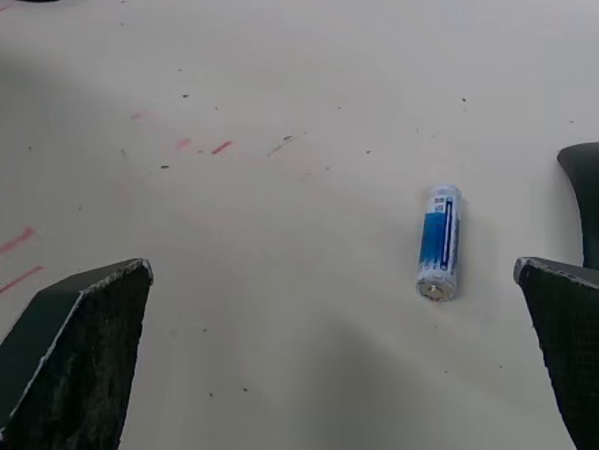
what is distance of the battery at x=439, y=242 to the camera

It's roughly 7.4 inches from the lens.

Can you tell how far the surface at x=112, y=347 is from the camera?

Somewhere near 3.1 inches.

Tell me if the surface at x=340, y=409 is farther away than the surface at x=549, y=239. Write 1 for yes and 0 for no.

0

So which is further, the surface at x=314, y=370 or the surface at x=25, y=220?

It would be the surface at x=25, y=220.

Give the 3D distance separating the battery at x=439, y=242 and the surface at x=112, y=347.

Around 5.2 inches.

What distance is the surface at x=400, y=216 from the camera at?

8.5 inches, roughly.

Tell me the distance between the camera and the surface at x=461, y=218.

Around 8.5 inches.

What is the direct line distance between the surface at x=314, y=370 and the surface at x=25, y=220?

5.7 inches or so.

